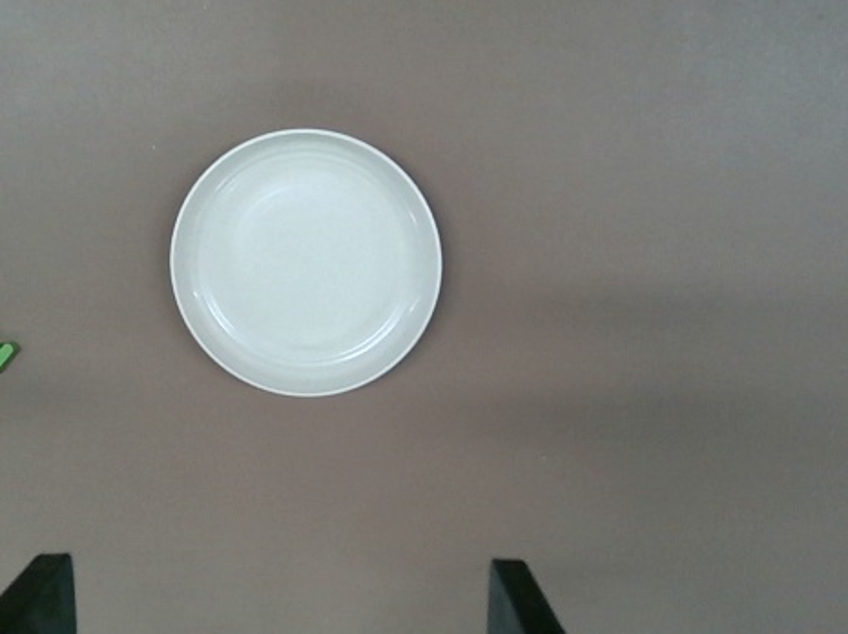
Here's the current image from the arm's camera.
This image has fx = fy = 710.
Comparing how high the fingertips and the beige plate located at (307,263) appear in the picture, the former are lower.
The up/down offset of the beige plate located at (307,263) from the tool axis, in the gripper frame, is 58 mm up.
